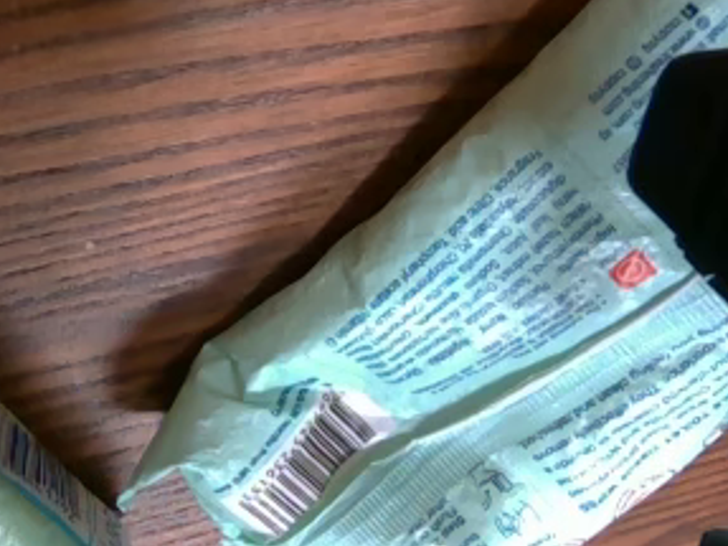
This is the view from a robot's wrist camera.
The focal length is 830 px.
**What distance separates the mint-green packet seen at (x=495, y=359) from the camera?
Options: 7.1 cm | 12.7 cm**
12.7 cm

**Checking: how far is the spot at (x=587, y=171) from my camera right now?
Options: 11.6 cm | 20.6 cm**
11.6 cm

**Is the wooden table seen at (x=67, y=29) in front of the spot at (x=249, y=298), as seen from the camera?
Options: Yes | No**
Yes

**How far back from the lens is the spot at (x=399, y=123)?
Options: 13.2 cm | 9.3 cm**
13.2 cm

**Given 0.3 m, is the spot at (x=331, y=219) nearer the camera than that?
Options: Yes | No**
Yes

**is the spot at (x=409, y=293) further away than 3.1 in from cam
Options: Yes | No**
Yes

